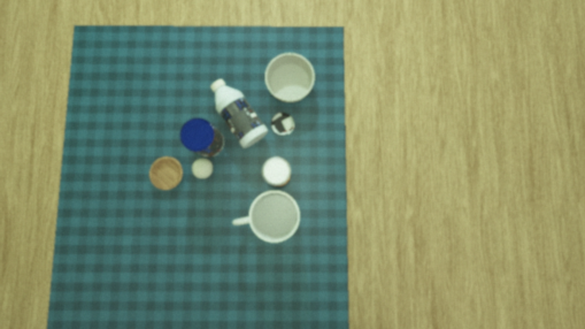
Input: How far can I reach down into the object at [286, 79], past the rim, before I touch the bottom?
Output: About 4.4 cm
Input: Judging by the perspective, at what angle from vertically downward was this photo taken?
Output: About 4 deg
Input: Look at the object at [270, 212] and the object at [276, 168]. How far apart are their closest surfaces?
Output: About 0.9 cm
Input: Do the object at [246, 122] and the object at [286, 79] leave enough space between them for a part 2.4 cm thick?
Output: Yes
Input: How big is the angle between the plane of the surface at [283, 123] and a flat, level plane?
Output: About 1 deg
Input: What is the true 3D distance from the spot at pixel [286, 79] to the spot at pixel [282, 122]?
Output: About 9.8 cm
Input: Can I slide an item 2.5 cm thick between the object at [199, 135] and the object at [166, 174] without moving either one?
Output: Yes
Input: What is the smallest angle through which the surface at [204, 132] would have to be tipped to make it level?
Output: About 0 deg
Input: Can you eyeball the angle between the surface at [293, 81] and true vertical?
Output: About 90 deg
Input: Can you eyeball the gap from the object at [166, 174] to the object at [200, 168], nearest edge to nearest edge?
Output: About 2.4 cm
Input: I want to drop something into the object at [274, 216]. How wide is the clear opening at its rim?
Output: About 8.9 cm
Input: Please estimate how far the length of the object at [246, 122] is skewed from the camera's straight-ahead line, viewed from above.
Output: About 39 deg
